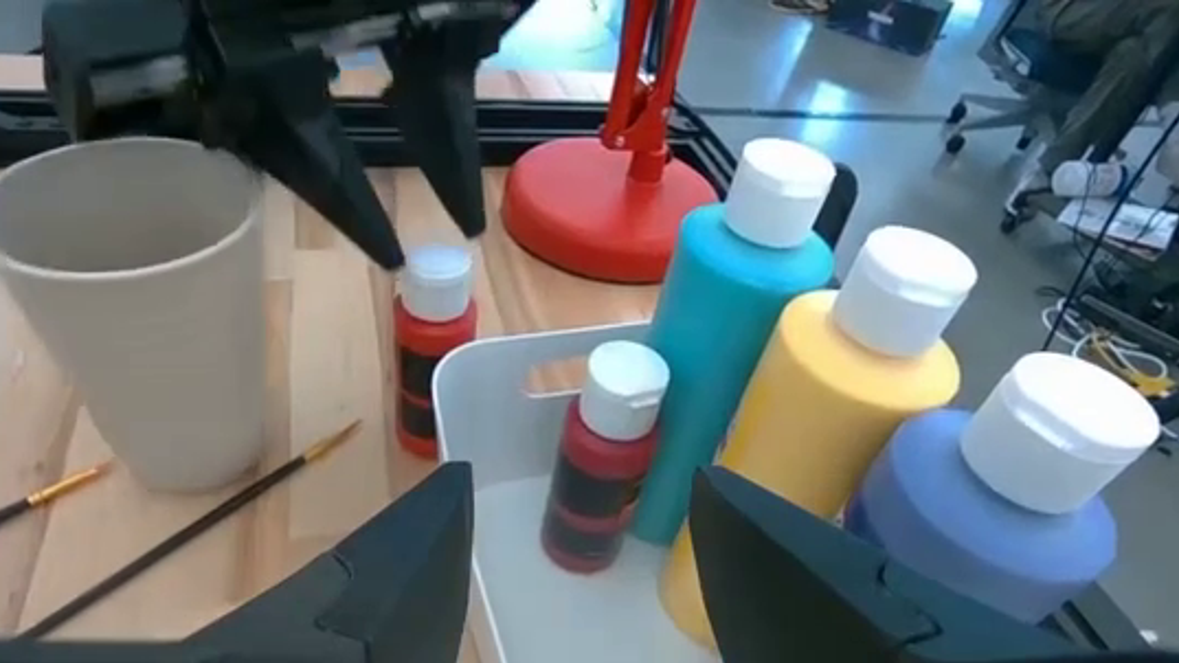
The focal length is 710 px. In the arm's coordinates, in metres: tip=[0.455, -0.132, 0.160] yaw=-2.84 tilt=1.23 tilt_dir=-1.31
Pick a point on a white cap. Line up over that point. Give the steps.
White cap: at (1063, 426)
Spot straight below the gripper: below the picture
Error right in the picture ≈ 0.094 m
Error up in the picture ≈ 0.030 m
Picture right, in the arm's axes = (cos(yaw), sin(yaw)) = (cos(-2.84), sin(-2.84)) = (-0.955, -0.297)
Picture up, in the arm's axes = (-sin(yaw), cos(yaw)) = (0.297, -0.955)
Move = error right · picture right + error up · picture up = 0.094 · (-0.955, -0.297) + 0.030 · (0.297, -0.955) = (-0.081, -0.057) m
New position = tip + move = (0.455, -0.132) + (-0.081, -0.057) = (0.374, -0.189) m
Length of the move = √((-0.081)² + (-0.057)²) = 0.099 m
Lined up already (within 0.02 m)? 0.099 ≥ 0.02, so no
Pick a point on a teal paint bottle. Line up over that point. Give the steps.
Teal paint bottle: at (749, 260)
Spot straight below the gripper: below the picture
Error right in the picture ≈ 0.057 m
Error up in the picture ≈ 0.117 m
Picture right, in the arm's axes = (cos(yaw), sin(yaw)) = (cos(-2.84), sin(-2.84)) = (-0.955, -0.297)
Picture up, in the arm's axes = (-sin(yaw), cos(yaw)) = (0.297, -0.955)
Move = error right · picture right + error up · picture up = 0.057 · (-0.955, -0.297) + 0.117 · (0.297, -0.955) = (-0.020, -0.129) m
New position = tip + move = (0.455, -0.132) + (-0.020, -0.129) = (0.435, -0.261) m
Length of the move = √((-0.020)² + (-0.129)²) = 0.131 m
Lined up already (within 0.02 m)? 0.131 ≥ 0.02, so no
